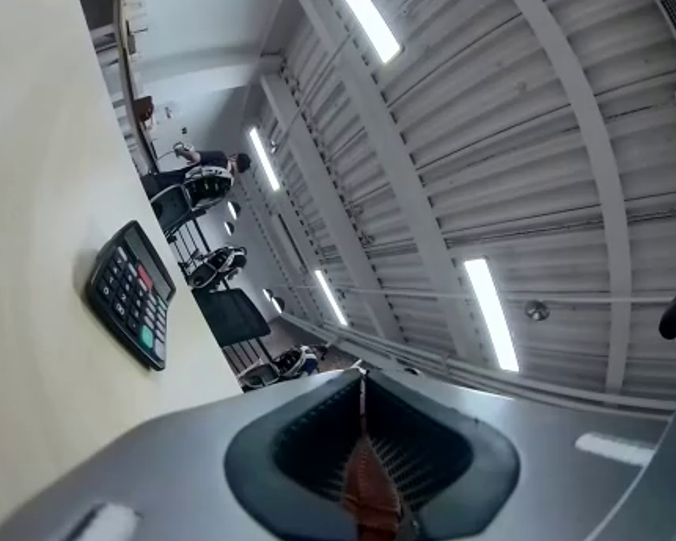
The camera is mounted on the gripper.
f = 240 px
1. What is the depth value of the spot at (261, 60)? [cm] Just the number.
279.9
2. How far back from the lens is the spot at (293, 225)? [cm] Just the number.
463.8
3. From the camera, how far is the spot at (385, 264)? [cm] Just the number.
358.3
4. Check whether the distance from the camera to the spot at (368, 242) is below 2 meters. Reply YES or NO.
NO
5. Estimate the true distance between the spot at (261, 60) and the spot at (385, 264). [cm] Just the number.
375.1
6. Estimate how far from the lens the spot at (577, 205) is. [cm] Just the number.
123.6
